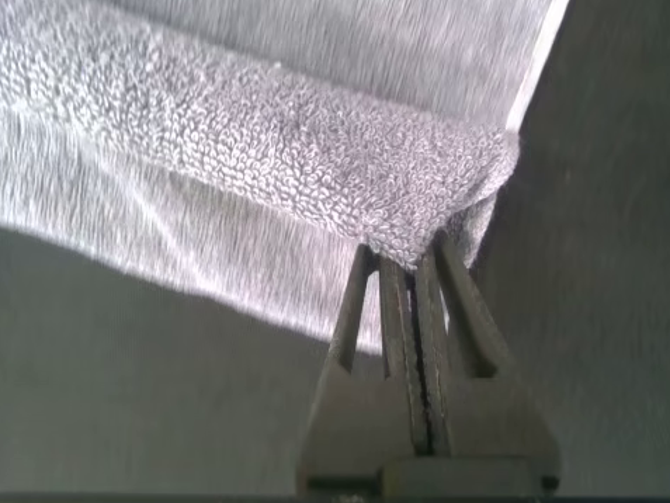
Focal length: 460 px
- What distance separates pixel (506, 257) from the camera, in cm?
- Roughly 18.2cm.
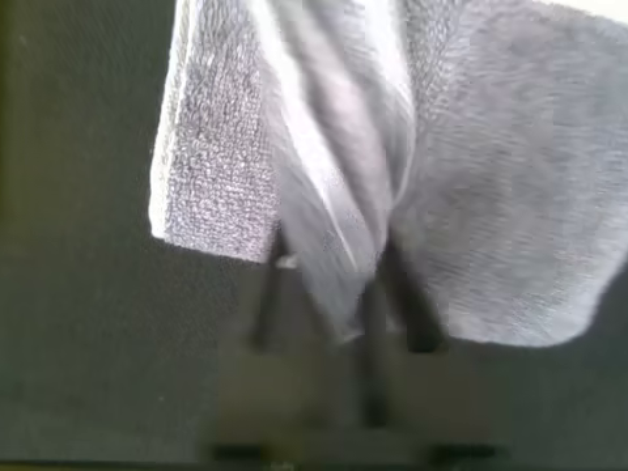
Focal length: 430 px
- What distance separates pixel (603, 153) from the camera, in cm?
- Roughly 12.5cm.
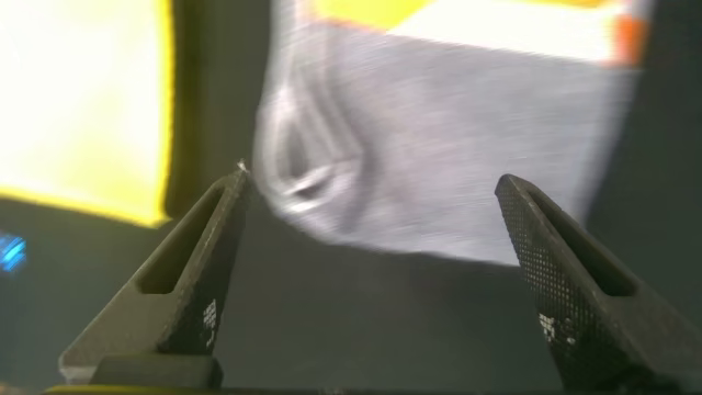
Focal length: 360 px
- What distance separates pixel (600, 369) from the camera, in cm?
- Roughly 7.6cm.
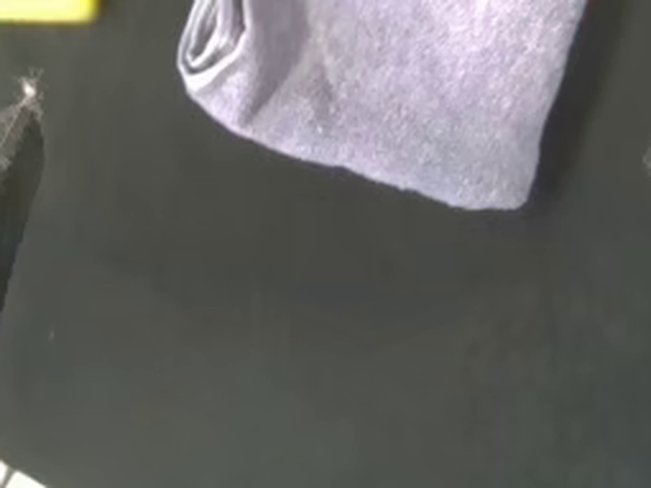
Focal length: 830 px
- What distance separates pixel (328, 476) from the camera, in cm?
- Roughly 42.4cm.
